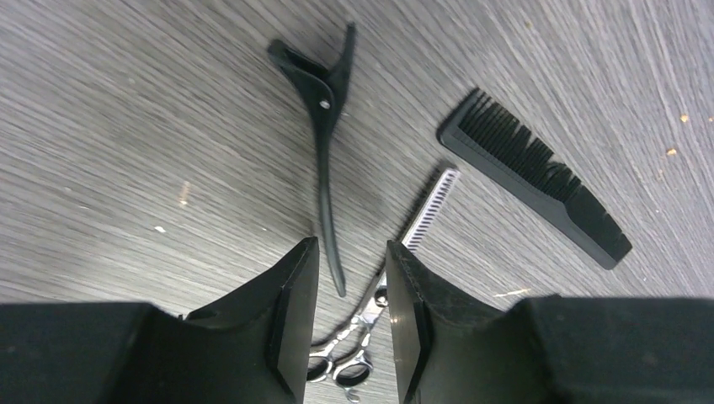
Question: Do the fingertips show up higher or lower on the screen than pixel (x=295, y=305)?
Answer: higher

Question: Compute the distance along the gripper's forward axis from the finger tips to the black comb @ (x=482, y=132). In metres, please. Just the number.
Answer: 0.032

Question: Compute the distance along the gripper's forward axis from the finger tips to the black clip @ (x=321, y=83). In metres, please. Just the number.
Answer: 0.023

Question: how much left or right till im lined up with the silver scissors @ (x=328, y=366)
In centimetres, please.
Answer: left by 1.3

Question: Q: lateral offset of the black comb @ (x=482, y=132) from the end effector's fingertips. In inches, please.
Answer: right by 2.1

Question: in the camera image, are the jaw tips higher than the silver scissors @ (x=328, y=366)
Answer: yes

